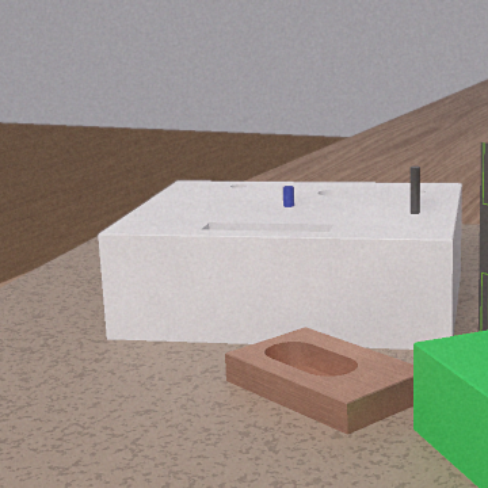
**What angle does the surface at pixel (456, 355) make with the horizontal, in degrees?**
0

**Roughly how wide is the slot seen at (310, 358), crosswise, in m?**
0.026

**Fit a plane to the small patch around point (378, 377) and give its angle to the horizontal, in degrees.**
0

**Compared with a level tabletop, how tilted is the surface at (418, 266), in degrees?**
90

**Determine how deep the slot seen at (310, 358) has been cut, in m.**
0.013

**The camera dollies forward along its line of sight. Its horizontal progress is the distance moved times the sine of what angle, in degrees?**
75

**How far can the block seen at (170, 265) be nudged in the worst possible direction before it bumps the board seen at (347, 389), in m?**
0.010

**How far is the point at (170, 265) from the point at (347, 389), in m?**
0.142

